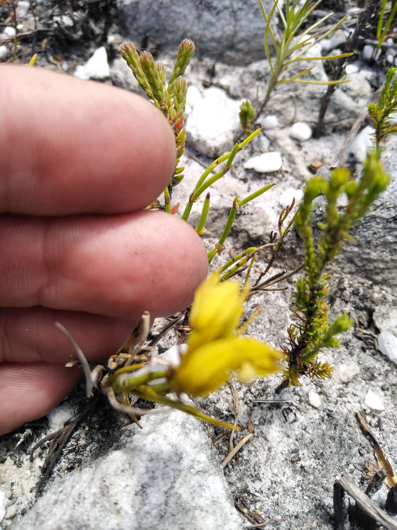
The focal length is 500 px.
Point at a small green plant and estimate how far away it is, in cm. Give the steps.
Pixel: (321, 260)
Edges: (295, 383), (371, 151)
Apparent span = √((371 - 295)² + (383 - 151)²) = 244 px
True span ≈ 4.1 cm
Distance = focal length · true span / apparent span = 500 · 4.1 / 244 = 8.4 cm
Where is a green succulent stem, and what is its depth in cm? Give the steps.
Pixel: (218, 175)
Edges: (182, 218), (260, 127)
Apparent span = √((260 - 182)² + (218 - 127)²) = 120 px
True span ≈ 2.7 cm
Distance = focal length · true span / apparent span = 500 · 2.7 / 120 = 11.2 cm
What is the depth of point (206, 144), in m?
0.145
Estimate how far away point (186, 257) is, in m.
0.097
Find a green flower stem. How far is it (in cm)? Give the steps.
Pixel: (178, 406)
Edges: (134, 389), (239, 429)
Apparent span = √((239 - 134)² + (429 - 389)²) = 112 px
True span ≈ 1.8 cm
Distance = focal length · true span / apparent span = 500 · 1.8 / 112 = 8.0 cm
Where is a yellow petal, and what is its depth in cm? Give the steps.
Pixel: (224, 362)
Edges: (175, 377), (278, 351)
Apparent span = √((278 - 175)² + (377 - 351)²) = 106 px
True span ≈ 1.4 cm
Distance = focal length · true span / apparent span = 500 · 1.4 / 106 = 6.6 cm
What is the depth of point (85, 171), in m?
0.089
